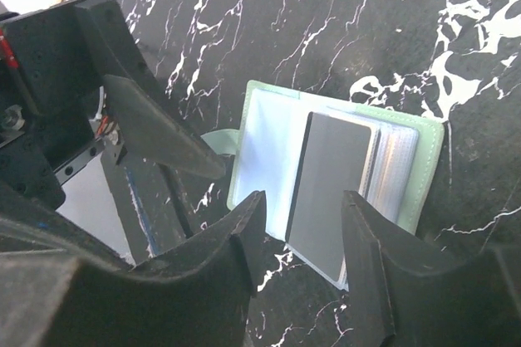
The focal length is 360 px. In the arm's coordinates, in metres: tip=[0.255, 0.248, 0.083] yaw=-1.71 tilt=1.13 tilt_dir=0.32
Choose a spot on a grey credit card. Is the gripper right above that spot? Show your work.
Grey credit card: at (340, 141)
Spot straight below the gripper: (389, 191)
Gap right in the image ≈ -0.016 m
Gap up in the image ≈ 0.027 m
Image right, in the arm's axes = (cos(yaw), sin(yaw)) = (cos(-1.71), sin(-1.71)) = (-0.139, -0.990)
Image up, in the arm's axes = (-sin(yaw), cos(yaw)) = (0.990, -0.139)
Move = gap right · image right + gap up · image up = -0.016 · (-0.139, -0.990) + 0.027 · (0.990, -0.139) = (0.029, 0.012) m
Target = tip + move = (0.255, 0.248) + (0.029, 0.012) = (0.284, 0.260) m
Distance to move = √(0.029² + 0.012²) = 0.031 m
Lined up (within 0.02 m)? 0.031 ≥ 0.02, so no
